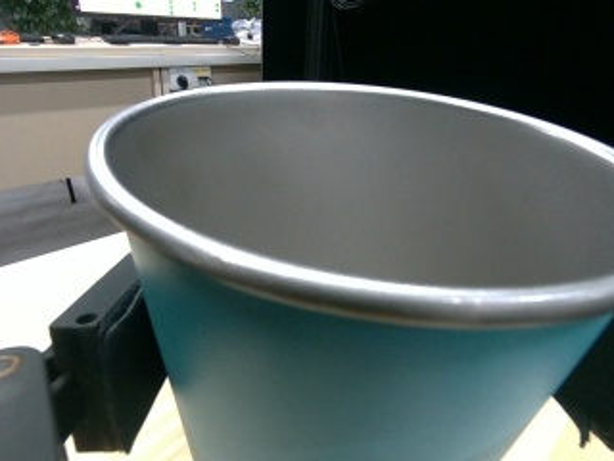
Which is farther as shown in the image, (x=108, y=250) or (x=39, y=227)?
(x=39, y=227)

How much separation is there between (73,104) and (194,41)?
0.563 metres

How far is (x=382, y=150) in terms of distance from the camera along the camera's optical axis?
11.9 cm

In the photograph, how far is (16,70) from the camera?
1240mm

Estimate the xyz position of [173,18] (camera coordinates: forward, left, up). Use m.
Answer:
(1.826, 0.586, 0.932)

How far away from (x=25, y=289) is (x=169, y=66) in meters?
1.388

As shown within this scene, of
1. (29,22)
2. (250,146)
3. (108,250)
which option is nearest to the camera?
(250,146)

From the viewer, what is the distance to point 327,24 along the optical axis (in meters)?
1.411

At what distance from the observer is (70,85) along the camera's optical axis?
137.0cm

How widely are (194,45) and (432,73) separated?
99.3 centimetres

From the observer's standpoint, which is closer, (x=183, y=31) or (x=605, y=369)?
(x=605, y=369)

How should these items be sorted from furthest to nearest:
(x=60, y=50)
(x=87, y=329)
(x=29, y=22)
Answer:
(x=29, y=22) → (x=60, y=50) → (x=87, y=329)

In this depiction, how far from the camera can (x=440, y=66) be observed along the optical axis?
112.4cm

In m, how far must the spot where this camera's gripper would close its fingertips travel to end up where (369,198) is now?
0.022

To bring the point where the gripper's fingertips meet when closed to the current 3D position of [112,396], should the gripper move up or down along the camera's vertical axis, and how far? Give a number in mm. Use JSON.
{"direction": "down", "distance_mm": 20}

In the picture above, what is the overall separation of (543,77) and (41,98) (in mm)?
1444

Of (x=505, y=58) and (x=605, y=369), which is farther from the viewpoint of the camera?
(x=505, y=58)

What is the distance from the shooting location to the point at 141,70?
149.5 centimetres

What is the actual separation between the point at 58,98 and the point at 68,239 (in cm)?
62.9

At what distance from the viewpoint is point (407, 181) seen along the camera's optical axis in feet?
0.388

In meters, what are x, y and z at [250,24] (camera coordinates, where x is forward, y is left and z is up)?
(1.997, 0.272, 0.991)

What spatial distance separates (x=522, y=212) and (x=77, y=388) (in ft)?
0.308

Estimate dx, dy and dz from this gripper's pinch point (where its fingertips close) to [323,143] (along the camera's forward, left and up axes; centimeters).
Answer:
(0.6, 0.6, 3.3)

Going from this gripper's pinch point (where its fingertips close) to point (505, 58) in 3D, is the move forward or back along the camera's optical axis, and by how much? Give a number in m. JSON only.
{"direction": "forward", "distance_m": 0.864}

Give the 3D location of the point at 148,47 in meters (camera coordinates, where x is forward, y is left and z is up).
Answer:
(1.507, 0.573, 0.664)

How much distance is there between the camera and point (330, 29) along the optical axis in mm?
1417

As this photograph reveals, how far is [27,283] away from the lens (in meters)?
0.357
